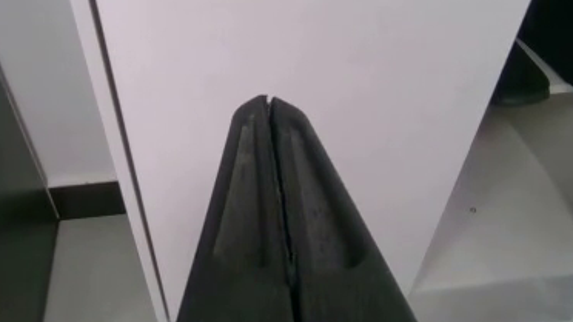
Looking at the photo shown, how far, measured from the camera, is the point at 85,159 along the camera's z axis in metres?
0.694

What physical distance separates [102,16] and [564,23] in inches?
17.81

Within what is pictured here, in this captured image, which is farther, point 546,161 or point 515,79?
point 546,161

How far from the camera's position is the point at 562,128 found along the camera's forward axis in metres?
0.639

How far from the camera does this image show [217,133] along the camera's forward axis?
338mm

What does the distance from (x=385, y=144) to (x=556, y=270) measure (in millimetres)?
343

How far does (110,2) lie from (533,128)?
60.4 cm

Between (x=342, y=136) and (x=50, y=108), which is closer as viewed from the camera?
(x=342, y=136)

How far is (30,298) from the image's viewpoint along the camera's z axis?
60.9cm

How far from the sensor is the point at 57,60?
58.0 centimetres

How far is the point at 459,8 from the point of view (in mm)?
302

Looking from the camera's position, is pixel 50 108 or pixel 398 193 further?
pixel 50 108

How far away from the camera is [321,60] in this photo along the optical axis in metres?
0.311

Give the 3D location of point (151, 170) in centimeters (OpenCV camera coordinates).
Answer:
(-9.7, 0.7, 35.3)

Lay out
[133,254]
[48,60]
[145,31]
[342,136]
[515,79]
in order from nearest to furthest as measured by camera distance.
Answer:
[145,31] < [342,136] < [515,79] < [48,60] < [133,254]

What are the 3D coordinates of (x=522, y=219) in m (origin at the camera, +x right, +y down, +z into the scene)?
(0.277, 0.068, 0.632)

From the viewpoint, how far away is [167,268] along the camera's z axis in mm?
444

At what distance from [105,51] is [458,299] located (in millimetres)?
493

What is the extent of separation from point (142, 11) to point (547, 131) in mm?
573

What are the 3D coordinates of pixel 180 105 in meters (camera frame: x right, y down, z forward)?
(-0.068, -0.036, 0.316)

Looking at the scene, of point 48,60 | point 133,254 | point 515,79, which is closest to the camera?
point 515,79

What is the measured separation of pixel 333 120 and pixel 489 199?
0.376m

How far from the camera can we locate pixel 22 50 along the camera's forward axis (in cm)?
56.1
